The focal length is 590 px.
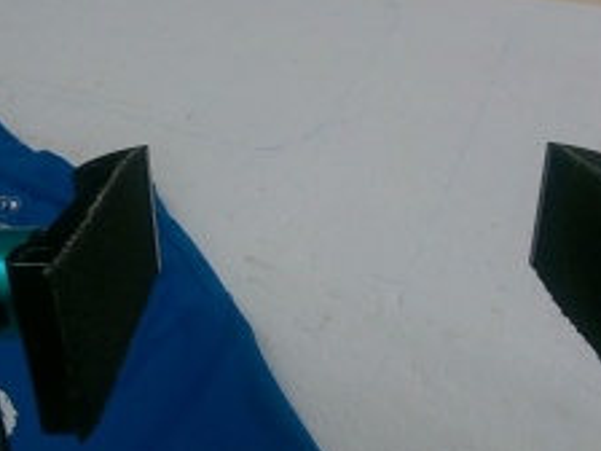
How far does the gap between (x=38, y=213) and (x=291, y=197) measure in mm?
120

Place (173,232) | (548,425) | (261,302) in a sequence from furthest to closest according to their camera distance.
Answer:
(173,232) → (261,302) → (548,425)

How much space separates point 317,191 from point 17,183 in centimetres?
15.1

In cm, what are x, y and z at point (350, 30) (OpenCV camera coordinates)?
(3.2, -12.5, 36.8)

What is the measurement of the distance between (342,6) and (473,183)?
0.615ft

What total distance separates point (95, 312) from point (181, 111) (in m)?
0.26

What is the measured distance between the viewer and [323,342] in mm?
220

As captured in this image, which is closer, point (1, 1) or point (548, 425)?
point (548, 425)

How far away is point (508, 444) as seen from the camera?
0.19m

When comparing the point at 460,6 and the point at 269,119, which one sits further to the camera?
the point at 460,6

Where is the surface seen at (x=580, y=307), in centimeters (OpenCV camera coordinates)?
(4.6, 1.3, 9.8)

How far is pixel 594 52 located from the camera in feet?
1.07

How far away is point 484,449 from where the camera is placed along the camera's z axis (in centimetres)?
18.9

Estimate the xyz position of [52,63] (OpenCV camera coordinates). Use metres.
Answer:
(-0.166, -0.109, 0.378)

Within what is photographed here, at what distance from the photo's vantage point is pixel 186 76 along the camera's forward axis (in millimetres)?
352

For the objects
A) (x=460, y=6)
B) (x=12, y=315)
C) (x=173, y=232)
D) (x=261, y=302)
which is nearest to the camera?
(x=12, y=315)

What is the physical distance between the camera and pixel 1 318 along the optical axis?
0.08 metres

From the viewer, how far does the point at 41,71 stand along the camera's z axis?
14.68 inches

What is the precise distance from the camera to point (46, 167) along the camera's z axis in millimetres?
293

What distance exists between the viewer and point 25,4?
0.45m

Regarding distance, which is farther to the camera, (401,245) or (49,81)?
(49,81)

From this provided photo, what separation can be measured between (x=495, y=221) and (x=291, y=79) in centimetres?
14.9

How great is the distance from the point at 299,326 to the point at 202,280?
0.141 ft
